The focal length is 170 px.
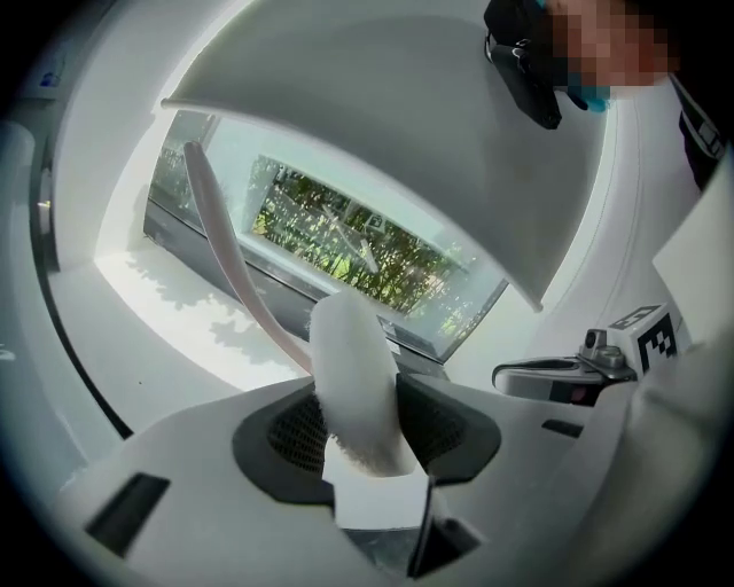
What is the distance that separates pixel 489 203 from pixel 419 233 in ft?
1.06

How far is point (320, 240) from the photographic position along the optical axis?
1.990ft

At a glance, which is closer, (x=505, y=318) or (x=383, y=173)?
(x=383, y=173)

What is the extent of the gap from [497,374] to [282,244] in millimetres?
749

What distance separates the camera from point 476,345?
41.4 cm

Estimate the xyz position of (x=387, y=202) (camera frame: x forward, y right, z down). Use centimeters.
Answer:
(45.3, 5.3, -25.9)

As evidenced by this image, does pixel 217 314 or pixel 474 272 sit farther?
pixel 474 272

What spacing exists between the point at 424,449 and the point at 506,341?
417mm

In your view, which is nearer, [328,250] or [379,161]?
[379,161]

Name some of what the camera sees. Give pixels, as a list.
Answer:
- pale pink handle [231, 247]

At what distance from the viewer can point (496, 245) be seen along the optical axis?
20.4 cm

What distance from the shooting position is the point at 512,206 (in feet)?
0.56

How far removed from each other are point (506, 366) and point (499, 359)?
274 millimetres

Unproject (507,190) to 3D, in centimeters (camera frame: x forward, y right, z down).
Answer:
(16.2, 17.4, -12.9)

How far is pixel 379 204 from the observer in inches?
18.07

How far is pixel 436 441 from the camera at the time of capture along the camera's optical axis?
6.0cm

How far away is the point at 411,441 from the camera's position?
76mm

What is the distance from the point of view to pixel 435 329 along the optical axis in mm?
525
